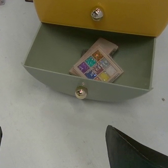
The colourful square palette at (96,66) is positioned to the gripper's right.
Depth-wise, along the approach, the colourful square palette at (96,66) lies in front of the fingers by 21.9 centimeters.
